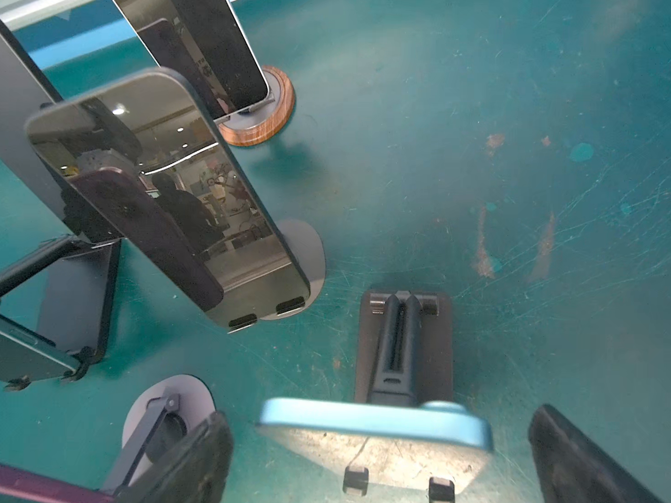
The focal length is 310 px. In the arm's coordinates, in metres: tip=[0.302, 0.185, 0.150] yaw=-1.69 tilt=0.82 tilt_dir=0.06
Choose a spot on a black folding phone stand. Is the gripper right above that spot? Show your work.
Black folding phone stand: pixel (19, 347)
Where the gripper would land: (370, 425)
Error right in the image ≈ -0.272 m
Error up in the image ≈ 0.028 m
Image right, in the arm's axes = (cos(yaw), sin(yaw)) = (cos(-1.69), sin(-1.69)) = (-0.119, -0.993)
Image up, in the arm's axes = (-sin(yaw), cos(yaw)) = (0.993, -0.119)
Move = error right · image right + error up · image up = -0.272 · (-0.119, -0.993) + 0.028 · (0.993, -0.119) = (0.060, 0.267) m
New position = tip + move = (0.302, 0.185) + (0.060, 0.267) = (0.362, 0.452) m
Distance to move = √(0.060² + 0.267²) = 0.274 m
Lined up (within 0.02 m)? 0.274 ≥ 0.02, so no
